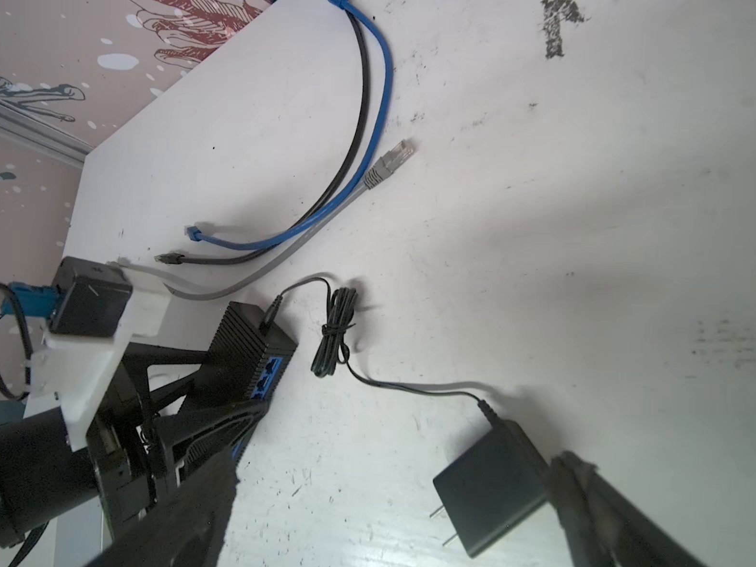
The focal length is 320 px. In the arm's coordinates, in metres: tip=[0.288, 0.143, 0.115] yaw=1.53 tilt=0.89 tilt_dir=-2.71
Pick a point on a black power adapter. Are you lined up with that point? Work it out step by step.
Black power adapter: pixel (489, 493)
Where the gripper would land if it went straight down: (483, 429)
Offset right in the picture ≈ 0.008 m
Offset up in the picture ≈ -0.023 m
Picture right, in the arm's axes = (cos(yaw), sin(yaw)) = (cos(1.53), sin(1.53)) = (0.041, 0.999)
Picture up, in the arm's axes = (-sin(yaw), cos(yaw)) = (-0.999, 0.041)
Move = offset right × picture right + offset up × picture up = 0.008 × (0.041, 0.999) + (-0.023) × (-0.999, 0.041) = (0.023, 0.007) m
Target = tip + move = (0.288, 0.143) + (0.023, 0.007) = (0.311, 0.150) m
Length of the move = √(0.023² + 0.007²) = 0.024 m
Lined up (within 0.02 m)? 0.024 ≥ 0.02, so no
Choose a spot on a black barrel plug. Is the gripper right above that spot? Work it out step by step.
Black barrel plug: pixel (268, 315)
Where the gripper would land if it went straight down: (483, 429)
Offset right in the picture ≈ -0.163 m
Offset up in the picture ≈ 0.074 m
Picture right, in the arm's axes = (cos(yaw), sin(yaw)) = (cos(1.53), sin(1.53)) = (0.041, 0.999)
Picture up, in the arm's axes = (-sin(yaw), cos(yaw)) = (-0.999, 0.041)
Move = offset right × picture right + offset up × picture up = -0.163 × (0.041, 0.999) + 0.074 × (-0.999, 0.041) = (-0.081, -0.160) m
Target = tip + move = (0.288, 0.143) + (-0.081, -0.160) = (0.207, -0.017) m
Length of the move = √((-0.081)² + (-0.160)²) = 0.179 m
Lined up (within 0.02 m)? 0.179 ≥ 0.02, so no
